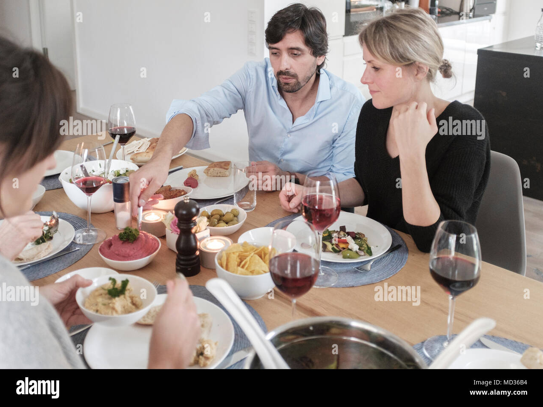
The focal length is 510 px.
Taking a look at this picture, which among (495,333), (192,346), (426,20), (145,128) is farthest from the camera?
(145,128)

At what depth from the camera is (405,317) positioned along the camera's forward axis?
1.06 metres

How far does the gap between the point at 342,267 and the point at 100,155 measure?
0.77 meters

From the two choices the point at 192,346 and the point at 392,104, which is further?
the point at 392,104

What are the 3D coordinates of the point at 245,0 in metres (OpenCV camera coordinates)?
(-0.17, -1.33, 3.32)

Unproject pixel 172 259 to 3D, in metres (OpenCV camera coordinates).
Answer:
(-0.25, 0.14, 1.30)

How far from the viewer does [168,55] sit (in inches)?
159

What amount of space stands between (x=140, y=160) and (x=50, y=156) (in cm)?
115

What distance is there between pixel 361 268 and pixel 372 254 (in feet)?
0.25

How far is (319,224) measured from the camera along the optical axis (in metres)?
1.21

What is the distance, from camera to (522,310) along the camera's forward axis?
1.08 m

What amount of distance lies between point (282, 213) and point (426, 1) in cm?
425

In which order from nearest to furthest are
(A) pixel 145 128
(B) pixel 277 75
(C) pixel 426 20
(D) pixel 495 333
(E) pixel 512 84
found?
(D) pixel 495 333 → (C) pixel 426 20 → (B) pixel 277 75 → (E) pixel 512 84 → (A) pixel 145 128

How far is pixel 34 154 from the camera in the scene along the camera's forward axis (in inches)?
30.5

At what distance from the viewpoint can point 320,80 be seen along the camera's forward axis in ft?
6.98

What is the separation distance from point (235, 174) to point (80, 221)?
476 millimetres

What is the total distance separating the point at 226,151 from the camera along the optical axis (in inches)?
154

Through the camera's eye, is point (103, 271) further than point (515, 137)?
No

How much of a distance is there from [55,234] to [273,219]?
611 mm

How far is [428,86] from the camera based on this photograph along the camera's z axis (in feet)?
5.30

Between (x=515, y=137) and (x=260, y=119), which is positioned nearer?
(x=260, y=119)

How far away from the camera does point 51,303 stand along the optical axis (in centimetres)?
100

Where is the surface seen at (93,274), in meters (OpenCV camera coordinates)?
(-0.41, 0.16, 1.17)
